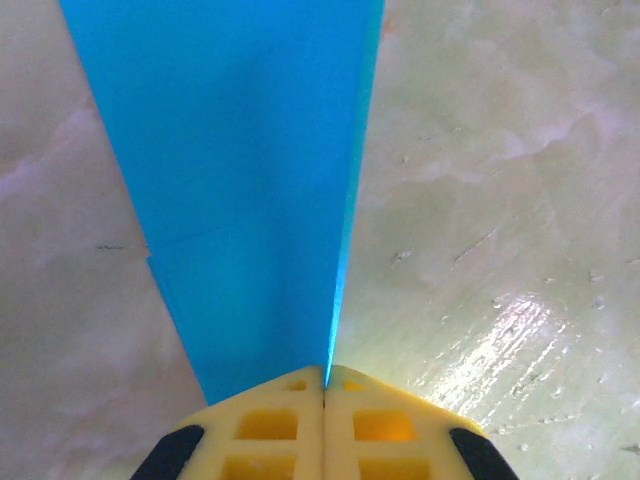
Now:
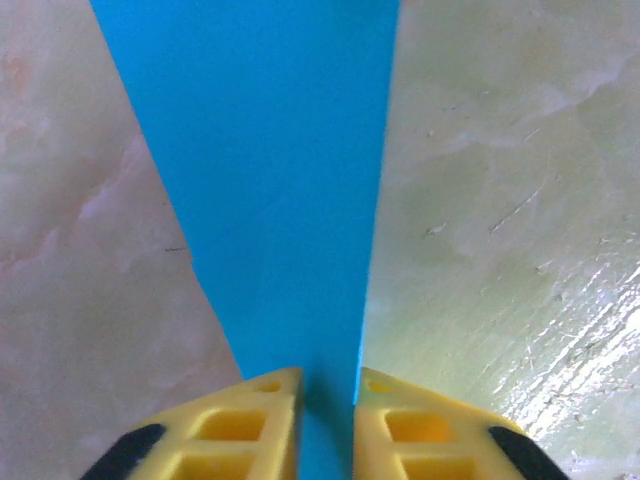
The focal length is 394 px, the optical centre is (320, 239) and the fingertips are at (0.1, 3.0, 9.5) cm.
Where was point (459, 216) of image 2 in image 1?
[426, 243]
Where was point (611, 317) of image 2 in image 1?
[553, 352]
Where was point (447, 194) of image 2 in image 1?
[417, 221]
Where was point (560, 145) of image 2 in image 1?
[518, 188]
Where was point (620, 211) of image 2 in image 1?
[563, 254]
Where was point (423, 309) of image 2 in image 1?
[386, 333]
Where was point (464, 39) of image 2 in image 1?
[442, 76]
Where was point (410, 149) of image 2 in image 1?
[385, 172]
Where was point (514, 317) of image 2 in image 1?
[471, 346]
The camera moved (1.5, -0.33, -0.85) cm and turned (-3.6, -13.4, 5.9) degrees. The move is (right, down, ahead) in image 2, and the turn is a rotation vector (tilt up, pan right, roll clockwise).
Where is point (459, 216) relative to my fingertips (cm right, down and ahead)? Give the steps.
Same point in image 1: (426, 243)
Lens distortion: small
With the camera's turn undone = (426, 243) rotated by (3.6, 13.4, -5.9) degrees = (532, 200)
Disparity in x = 532 - 459 = 73 px
Pixels from centre = 532 - 320 = 212 px
Depth = (focal length * move right - pixels from centre * move ahead) / disparity = (394 * 1.5 - 212 * (-0.85)) / 73 = (591 - (-180.2)) / 73 = 771.2 / 73 = 10.6 cm
Right of the camera = (x - centre x) * depth / focal length = (459 - 320) * 10.6 / 394 = 3.7 cm
Down from the camera = (y - centre y) * depth / focal length = (216 - 239) * 10.6 / 394 = -0.6 cm
From the fingertips = (right, down, depth) - fingertips = (3.7, -0.6, 10.6) - (0.1, 3.0, 9.5) = (3.6, -3.6, 1.1) cm
Is that point where the fingertips would close? no
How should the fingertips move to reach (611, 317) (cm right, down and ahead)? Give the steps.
Same point in image 1: (553, 352)
Lens distortion: small
With the camera's turn undone = (553, 352) rotated by (3.6, 13.4, -5.9) degrees = (707, 311)
Disparity in x = 707 - 611 = 96 px
Pixels from centre = 707 - 320 = 387 px
Depth = (focal length * move right - pixels from centre * move ahead) / disparity = (394 * 1.5 - 387 * (-0.85)) / 96 = (591 - (-328.95)) / 96 = 919.95 / 96 = 9.6 cm
Right of the camera = (x - centre x) * depth / focal length = (611 - 320) * 9.6 / 394 = 7.1 cm
Down from the camera = (y - centre y) * depth / focal length = (317 - 239) * 9.6 / 394 = 1.9 cm
From the fingertips = (right, down, depth) - fingertips = (7.1, 1.9, 9.6) - (0.1, 3.0, 9.5) = (7.0, -1.1, 0.1) cm
Is that point where the fingertips would close? no
